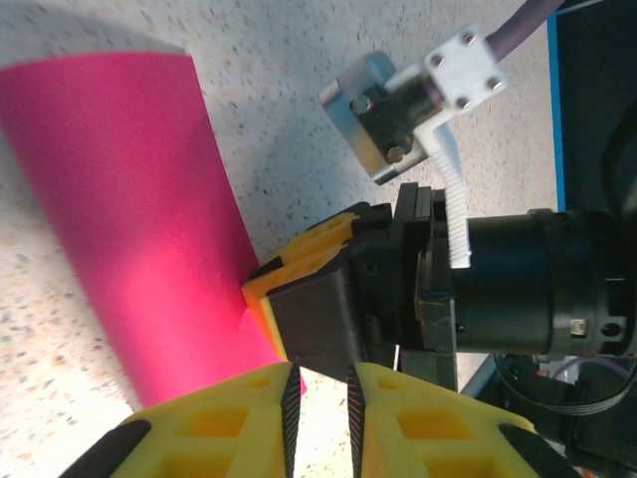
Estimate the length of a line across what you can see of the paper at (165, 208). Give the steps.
Real size ≈ 7.4 cm
Opposite edges: (61, 242), (230, 188)
Apparent size = √((230 − 61)² + (242 − 188)²) = 177 px
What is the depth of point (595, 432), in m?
0.346
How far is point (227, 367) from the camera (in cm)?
18.8
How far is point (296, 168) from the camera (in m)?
0.221
